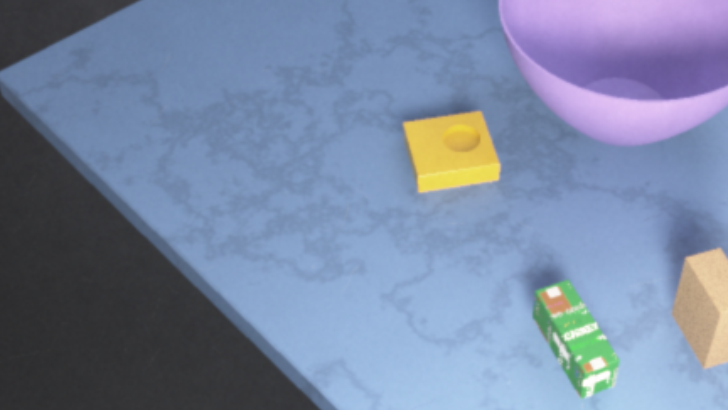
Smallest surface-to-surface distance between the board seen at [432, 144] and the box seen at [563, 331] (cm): 13.7 cm
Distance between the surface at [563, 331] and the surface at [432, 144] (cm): 21.9 cm
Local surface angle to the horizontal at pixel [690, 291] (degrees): 90°
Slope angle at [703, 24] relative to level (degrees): 58°
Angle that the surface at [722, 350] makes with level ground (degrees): 90°
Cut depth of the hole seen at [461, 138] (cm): 0.7 cm
